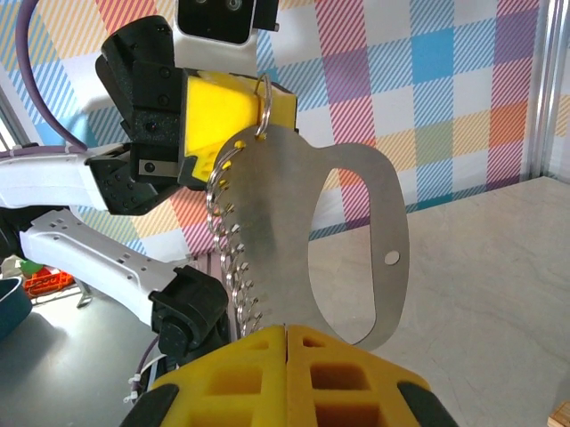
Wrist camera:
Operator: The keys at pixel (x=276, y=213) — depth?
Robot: It's roughly 13.6 centimeters from the lens.
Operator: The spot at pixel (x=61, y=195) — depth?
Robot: It's roughly 36.4 centimeters from the lens.
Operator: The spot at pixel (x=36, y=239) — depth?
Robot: It's roughly 41.4 centimeters from the lens.
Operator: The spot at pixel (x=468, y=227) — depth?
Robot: It's roughly 65.1 centimeters from the lens.
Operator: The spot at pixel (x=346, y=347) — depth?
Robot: It's roughly 7.7 centimeters from the lens.
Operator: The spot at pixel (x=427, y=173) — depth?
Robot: It's roughly 77.8 centimeters from the lens.
